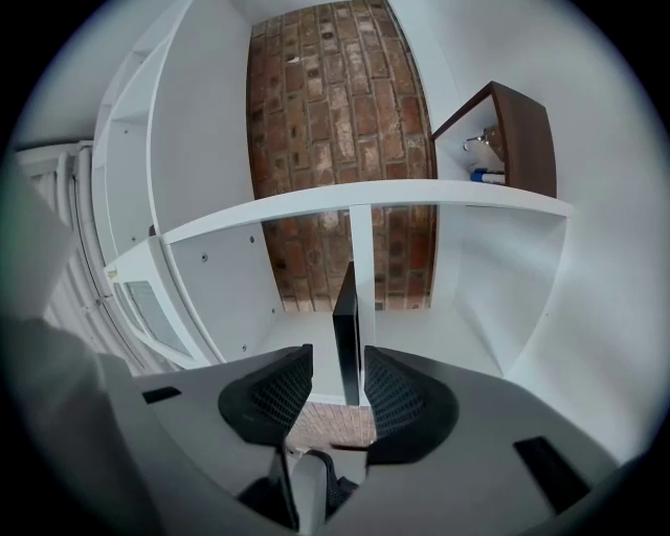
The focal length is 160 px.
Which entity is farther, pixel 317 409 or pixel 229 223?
pixel 317 409

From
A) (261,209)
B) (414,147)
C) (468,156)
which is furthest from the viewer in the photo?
(414,147)

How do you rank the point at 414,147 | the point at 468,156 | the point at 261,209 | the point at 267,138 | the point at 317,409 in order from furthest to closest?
the point at 317,409
the point at 267,138
the point at 414,147
the point at 468,156
the point at 261,209

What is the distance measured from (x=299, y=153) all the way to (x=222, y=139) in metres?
0.19

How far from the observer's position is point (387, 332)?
32.0 centimetres

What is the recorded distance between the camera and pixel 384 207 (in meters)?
0.38

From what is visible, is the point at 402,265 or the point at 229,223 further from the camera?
the point at 402,265

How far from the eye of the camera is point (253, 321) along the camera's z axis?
0.994 ft

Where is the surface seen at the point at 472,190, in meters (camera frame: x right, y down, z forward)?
(0.098, -0.056, 0.086)

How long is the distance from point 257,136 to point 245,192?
7.75 inches

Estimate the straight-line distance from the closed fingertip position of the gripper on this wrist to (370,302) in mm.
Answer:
47

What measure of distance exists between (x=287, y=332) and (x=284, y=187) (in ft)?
1.22

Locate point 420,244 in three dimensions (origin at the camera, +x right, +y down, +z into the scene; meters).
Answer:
(0.225, -0.064, 0.396)

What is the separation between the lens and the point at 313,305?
0.51 m

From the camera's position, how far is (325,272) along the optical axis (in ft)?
1.52

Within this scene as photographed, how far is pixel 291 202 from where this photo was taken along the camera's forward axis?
0.356 feet

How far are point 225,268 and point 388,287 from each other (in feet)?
1.35

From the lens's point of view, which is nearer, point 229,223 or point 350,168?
point 229,223

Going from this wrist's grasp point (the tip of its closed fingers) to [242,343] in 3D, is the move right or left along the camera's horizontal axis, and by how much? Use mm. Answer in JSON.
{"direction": "left", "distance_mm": 174}

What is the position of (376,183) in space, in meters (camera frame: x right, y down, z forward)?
(0.026, -0.056, 0.096)

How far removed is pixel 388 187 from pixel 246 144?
1.338 ft

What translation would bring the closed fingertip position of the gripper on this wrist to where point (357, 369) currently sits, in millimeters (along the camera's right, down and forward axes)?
(25, 34, 15)

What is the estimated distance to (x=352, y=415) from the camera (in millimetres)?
815

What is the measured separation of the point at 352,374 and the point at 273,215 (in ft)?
0.48

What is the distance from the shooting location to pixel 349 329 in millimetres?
112

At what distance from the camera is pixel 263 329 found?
330 millimetres

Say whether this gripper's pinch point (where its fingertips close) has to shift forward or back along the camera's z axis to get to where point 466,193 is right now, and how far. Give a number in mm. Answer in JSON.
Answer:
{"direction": "back", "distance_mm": 19}
